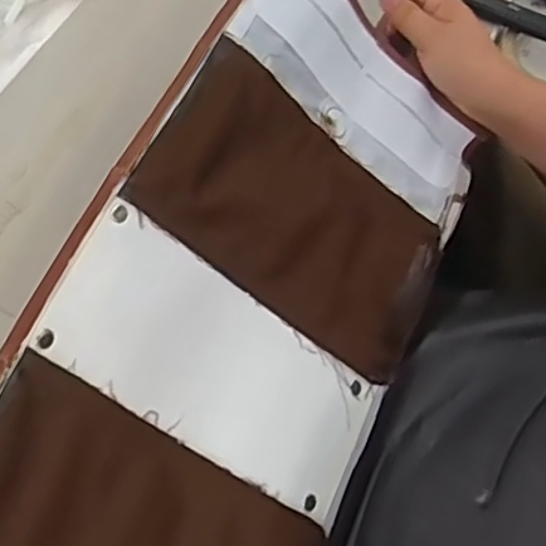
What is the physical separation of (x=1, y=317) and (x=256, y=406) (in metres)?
0.20

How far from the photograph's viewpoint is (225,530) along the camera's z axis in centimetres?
44.2

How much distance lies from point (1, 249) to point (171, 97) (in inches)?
8.77

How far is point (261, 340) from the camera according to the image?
1.502 ft

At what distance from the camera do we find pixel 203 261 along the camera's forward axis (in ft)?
1.41

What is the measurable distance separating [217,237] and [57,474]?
148 mm

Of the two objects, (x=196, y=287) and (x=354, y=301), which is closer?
(x=196, y=287)

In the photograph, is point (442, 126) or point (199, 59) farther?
point (442, 126)

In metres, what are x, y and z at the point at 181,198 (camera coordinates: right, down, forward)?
(-0.052, -0.044, 0.411)

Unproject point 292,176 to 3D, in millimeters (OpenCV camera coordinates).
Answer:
(13, -63, 457)

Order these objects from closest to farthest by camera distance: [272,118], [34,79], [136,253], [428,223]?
[136,253]
[272,118]
[428,223]
[34,79]

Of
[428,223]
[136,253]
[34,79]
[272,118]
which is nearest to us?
[136,253]

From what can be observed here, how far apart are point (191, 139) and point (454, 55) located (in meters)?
0.22

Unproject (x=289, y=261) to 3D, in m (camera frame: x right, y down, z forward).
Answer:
(0.011, -0.010, 0.462)

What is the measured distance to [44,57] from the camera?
0.61m

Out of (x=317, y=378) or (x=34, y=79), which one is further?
(x=34, y=79)

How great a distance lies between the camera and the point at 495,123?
0.51 metres

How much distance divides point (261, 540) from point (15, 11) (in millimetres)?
468

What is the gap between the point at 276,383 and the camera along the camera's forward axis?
18.24 inches

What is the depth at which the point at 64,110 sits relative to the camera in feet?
1.95

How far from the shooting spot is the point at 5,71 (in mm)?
613

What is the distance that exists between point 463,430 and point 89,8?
483 millimetres

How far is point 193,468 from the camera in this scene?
0.43 m
